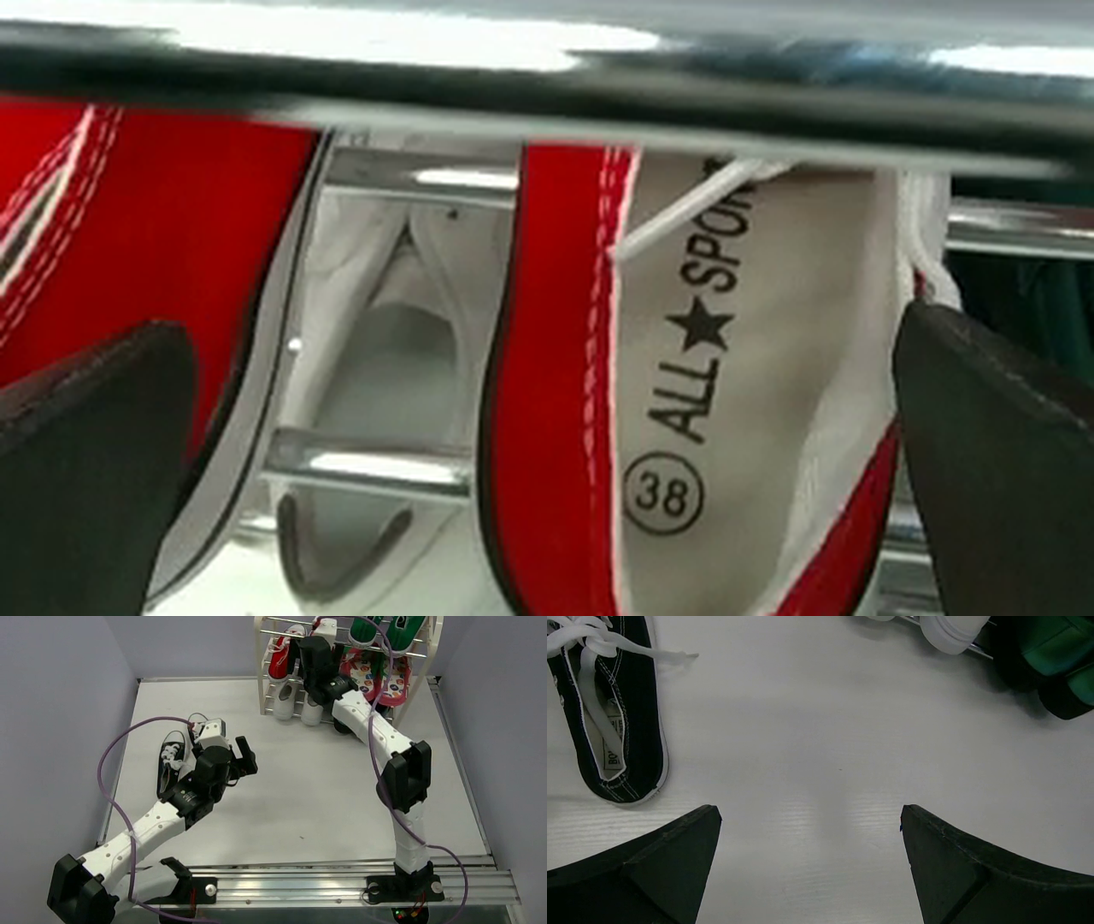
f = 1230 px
The range from the camera to the shelf rod at <517, 48> is 6.8 cm.
